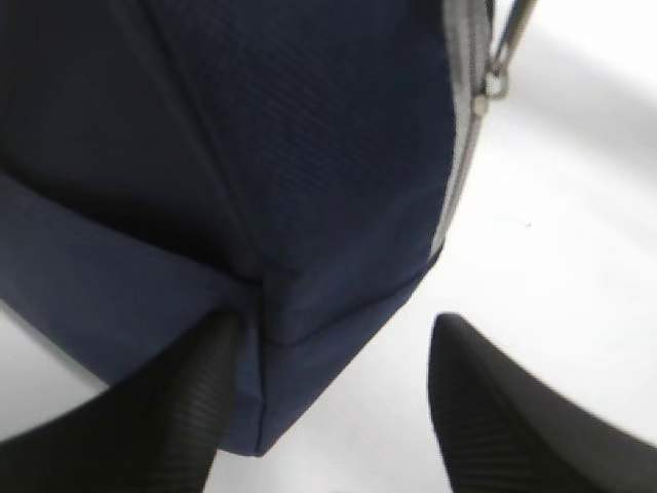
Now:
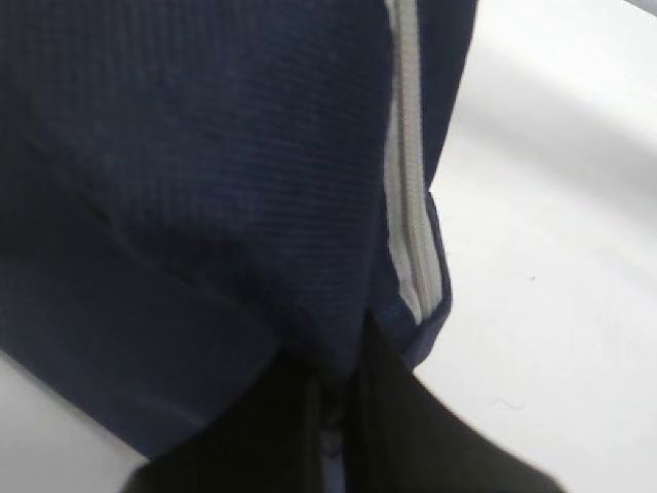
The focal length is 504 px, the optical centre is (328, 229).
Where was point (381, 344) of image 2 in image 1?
on the gripper
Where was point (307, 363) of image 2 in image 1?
on the gripper
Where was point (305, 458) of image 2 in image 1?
on the gripper
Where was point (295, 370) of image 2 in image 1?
on the gripper
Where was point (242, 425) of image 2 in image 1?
on the gripper
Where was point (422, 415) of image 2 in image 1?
on the gripper
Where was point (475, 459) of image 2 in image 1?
on the gripper
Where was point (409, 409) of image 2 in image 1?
on the gripper
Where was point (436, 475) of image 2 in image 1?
on the gripper
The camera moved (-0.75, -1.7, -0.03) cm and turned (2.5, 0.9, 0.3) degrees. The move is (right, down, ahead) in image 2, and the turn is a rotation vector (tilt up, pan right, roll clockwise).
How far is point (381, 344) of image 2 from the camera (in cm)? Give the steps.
Match in image 1: it moves with the camera, so can't triangulate
Estimated depth: about 9.9 cm
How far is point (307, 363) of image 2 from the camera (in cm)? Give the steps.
Match in image 1: it moves with the camera, so can't triangulate
Estimated depth: about 9.0 cm
